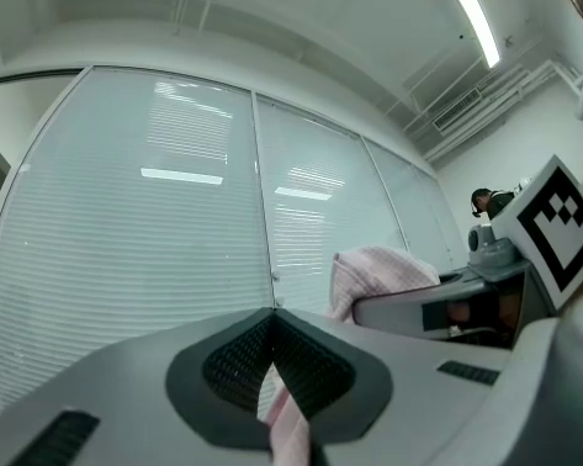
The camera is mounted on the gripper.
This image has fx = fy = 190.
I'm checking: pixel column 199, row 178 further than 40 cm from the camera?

Yes

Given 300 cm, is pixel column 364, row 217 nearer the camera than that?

Yes

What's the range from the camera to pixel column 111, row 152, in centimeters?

50.1

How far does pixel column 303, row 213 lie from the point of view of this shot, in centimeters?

89.2

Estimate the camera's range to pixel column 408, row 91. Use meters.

2.123

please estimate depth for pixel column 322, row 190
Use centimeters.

102.8

